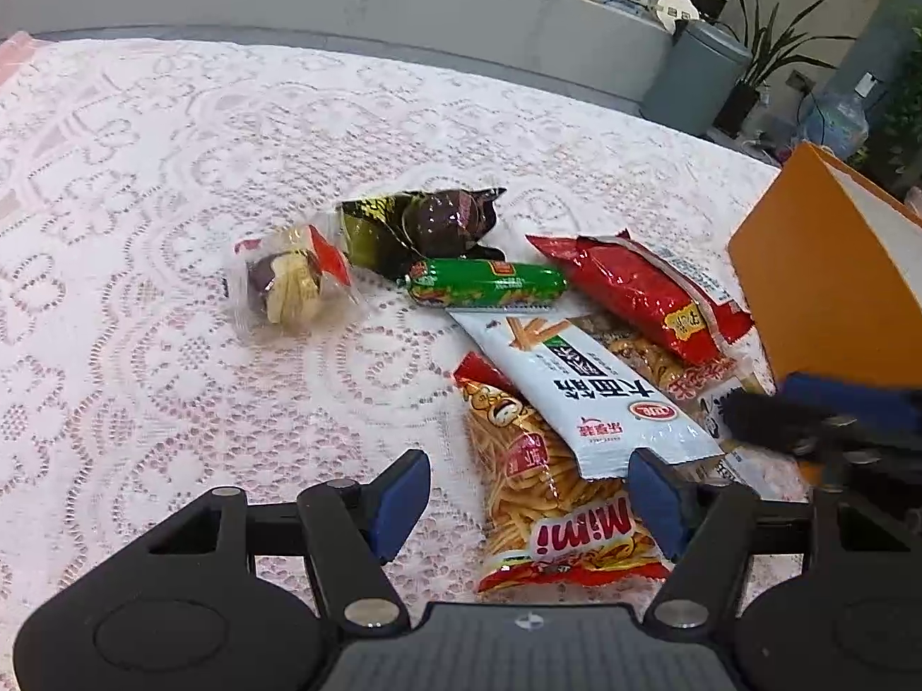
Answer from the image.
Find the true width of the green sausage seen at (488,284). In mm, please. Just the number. 26
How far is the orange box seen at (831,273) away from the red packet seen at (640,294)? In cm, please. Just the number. 13.7
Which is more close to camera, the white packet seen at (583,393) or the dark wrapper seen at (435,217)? white packet
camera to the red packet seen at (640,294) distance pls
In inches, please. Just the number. 10.7
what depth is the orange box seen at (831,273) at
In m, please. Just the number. 0.295
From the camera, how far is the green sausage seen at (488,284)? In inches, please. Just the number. 10.5
